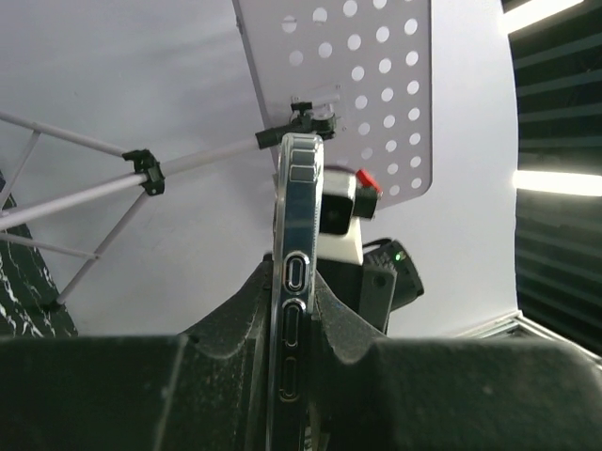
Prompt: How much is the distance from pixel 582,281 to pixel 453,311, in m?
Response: Close to 2.157 metres.

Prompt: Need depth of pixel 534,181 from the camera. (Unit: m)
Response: Maybe 2.307 metres.

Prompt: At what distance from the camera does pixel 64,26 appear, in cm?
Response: Close to 60.4 centimetres.

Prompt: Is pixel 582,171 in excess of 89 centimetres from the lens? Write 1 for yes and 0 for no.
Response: 1

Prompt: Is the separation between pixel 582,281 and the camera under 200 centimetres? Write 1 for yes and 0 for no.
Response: 0

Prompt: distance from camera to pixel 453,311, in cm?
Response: I'd estimate 87.5 centimetres.

